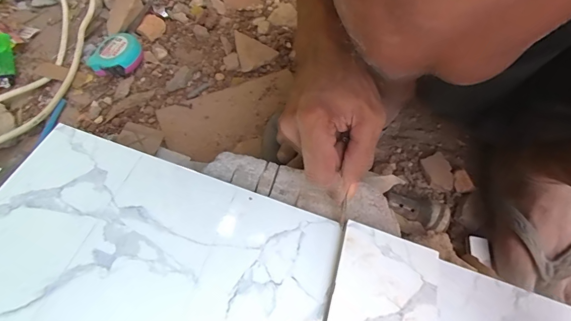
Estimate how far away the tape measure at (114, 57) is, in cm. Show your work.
Opposite edges: (86, 59), (142, 59)
True size ≈ 8.2 cm
Size in the image = 142 - 86 = 56 px
Focal length ≈ 350 px
Depth = focal length × true size / size in the image = 350 × 8.2 / 56 = 51.2 cm
